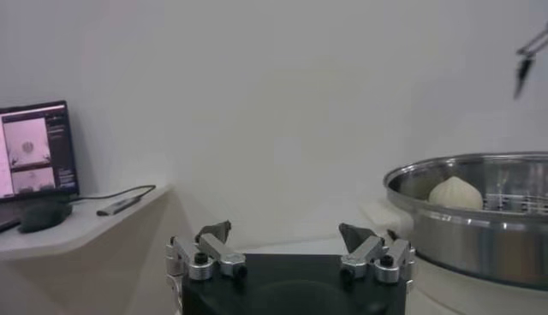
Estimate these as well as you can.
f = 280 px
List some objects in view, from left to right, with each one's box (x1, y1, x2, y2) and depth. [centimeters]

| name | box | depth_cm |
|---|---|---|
| laptop | [0, 101, 79, 232] | 73.8 |
| black computer mouse | [18, 202, 72, 233] | 51.0 |
| stainless steel steamer pot | [384, 152, 548, 290] | 26.0 |

